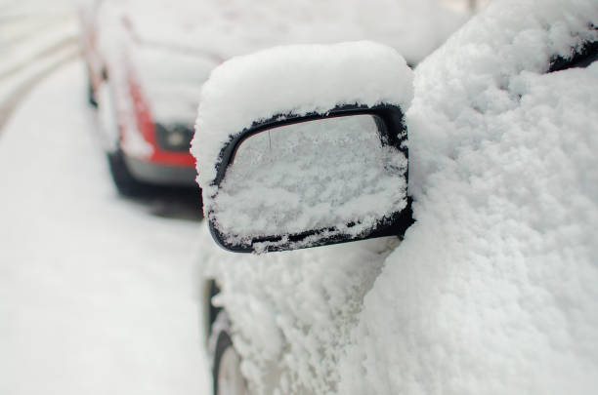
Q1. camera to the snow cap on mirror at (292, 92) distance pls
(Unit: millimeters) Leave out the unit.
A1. 825

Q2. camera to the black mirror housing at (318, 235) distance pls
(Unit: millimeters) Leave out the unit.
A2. 878

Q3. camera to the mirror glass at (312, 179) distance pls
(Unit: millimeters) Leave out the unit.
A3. 883

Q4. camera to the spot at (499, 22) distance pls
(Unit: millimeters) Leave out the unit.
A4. 906

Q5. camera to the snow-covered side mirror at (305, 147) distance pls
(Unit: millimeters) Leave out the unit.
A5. 886

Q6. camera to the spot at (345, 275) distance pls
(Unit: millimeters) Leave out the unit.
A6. 978

